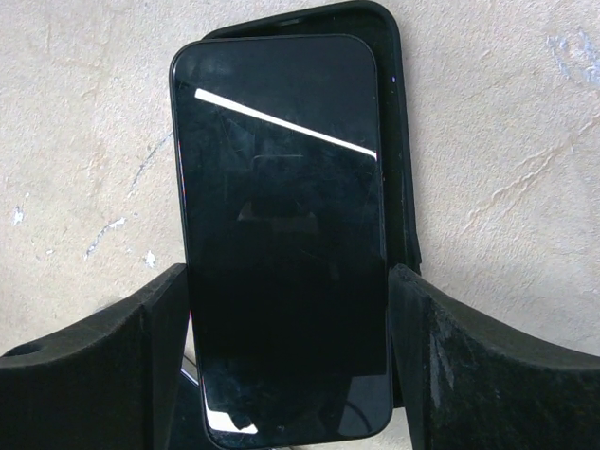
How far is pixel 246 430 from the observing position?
15.5cm

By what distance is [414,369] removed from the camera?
115mm

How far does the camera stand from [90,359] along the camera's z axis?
0.237 feet

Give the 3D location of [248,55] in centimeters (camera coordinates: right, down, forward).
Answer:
(-1.7, -5.7, 13.9)

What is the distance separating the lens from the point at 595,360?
0.228 feet

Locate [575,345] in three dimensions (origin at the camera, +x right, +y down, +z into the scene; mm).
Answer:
(103, 45, 153)

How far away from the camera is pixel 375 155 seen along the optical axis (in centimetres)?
14.2

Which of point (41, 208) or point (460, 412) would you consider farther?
point (41, 208)

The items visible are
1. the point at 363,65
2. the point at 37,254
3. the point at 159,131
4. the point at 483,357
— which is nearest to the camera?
the point at 483,357

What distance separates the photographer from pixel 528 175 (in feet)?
0.478

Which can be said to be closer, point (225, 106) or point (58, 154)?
point (225, 106)

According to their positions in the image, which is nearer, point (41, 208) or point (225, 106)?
point (225, 106)

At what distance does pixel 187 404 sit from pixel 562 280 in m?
0.160

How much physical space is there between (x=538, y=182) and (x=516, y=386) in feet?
0.343

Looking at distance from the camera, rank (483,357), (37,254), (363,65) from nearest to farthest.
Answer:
(483,357), (363,65), (37,254)

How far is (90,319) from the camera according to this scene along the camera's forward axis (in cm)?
9.5

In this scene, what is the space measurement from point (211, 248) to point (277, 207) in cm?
2.8

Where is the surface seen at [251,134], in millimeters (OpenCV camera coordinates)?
(-17, -31, 143)

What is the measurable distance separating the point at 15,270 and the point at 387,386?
18.2cm

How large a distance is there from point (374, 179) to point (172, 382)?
92 mm

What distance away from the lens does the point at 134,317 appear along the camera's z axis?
0.309 feet

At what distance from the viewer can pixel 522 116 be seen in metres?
0.143

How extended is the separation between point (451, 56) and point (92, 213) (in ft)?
0.528
